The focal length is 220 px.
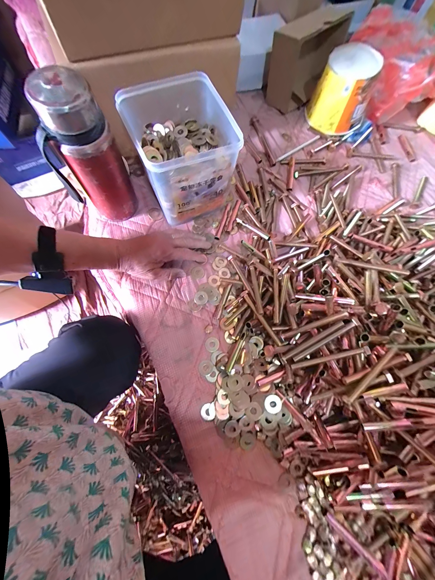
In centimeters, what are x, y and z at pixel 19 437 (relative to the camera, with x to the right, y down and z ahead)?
(-19.1, 14.2, 21.0)

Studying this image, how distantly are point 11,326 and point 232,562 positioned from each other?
93.7 centimetres

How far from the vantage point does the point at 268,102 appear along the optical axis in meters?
0.552

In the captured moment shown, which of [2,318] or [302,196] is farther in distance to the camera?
[2,318]

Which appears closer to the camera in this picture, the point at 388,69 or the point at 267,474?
the point at 267,474

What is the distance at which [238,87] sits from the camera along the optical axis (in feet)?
1.748

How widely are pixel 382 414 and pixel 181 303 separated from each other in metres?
0.337

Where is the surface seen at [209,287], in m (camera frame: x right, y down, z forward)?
(-0.015, -0.006, 0.407)

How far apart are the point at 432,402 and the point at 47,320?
1.067m

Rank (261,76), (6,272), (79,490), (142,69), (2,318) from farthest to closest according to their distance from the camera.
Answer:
1. (2,318)
2. (261,76)
3. (142,69)
4. (6,272)
5. (79,490)

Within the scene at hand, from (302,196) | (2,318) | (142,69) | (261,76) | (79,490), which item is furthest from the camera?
(2,318)

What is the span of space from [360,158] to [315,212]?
209mm

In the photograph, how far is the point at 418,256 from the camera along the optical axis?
416 millimetres

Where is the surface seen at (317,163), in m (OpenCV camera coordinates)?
(0.232, -0.293, 0.504)

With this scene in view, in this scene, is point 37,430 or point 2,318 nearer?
point 37,430

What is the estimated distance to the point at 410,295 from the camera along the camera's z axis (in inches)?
13.53

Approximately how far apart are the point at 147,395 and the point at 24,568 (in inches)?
20.23

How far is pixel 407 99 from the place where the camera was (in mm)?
493

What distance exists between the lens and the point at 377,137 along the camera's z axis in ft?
1.772

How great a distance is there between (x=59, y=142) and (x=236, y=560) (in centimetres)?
59.7

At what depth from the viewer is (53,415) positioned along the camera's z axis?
0.279 m

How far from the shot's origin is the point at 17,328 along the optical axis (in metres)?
0.790

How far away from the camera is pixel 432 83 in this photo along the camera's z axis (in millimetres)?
480
